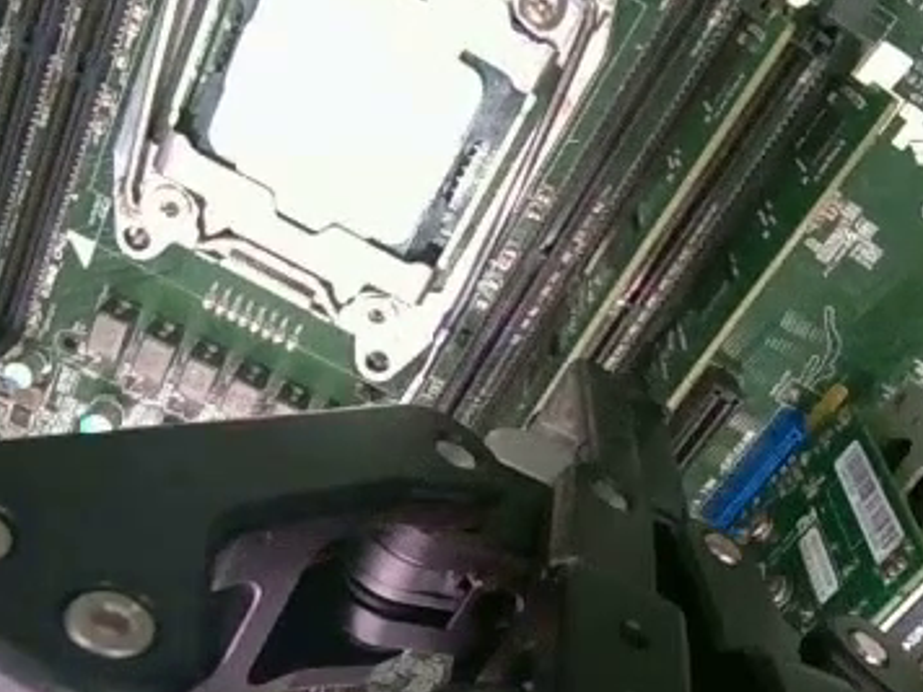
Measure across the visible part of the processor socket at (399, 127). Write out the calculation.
Real size ~ 7.7 cm
Edges: (145, 55), (537, 166)
Size in the image = sqrt((537 - 145)**2 + (166 - 55)**2) = 407 px
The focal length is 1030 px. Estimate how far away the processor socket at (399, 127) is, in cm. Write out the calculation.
Depth = focal length * real size / size in the image = 1030 * 7.7 / 407 = 19.5 cm
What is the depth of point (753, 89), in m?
0.185
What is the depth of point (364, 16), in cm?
18.4
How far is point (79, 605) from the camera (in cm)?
7.4
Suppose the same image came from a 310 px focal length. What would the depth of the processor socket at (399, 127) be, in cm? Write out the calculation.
Depth = focal length * real size / size in the image = 310 * 7.7 / 407 = 5.9 cm
